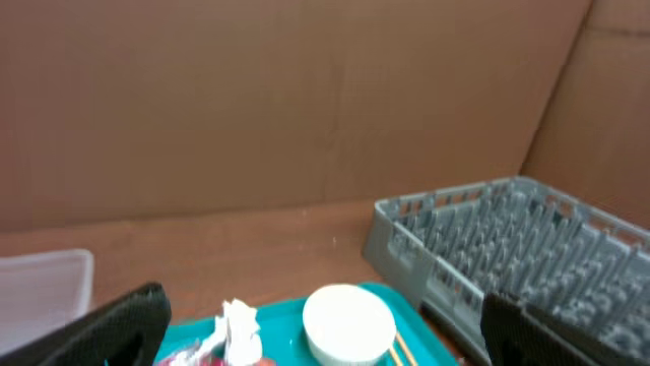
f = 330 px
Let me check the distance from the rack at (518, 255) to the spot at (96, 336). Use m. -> 0.743 m
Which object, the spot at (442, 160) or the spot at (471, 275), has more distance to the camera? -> the spot at (442, 160)
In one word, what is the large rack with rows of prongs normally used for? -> dishes
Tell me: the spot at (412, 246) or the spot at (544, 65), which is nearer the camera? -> the spot at (412, 246)
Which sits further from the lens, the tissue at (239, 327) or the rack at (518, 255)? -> the rack
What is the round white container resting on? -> a teal tray
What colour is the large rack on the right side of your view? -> grey
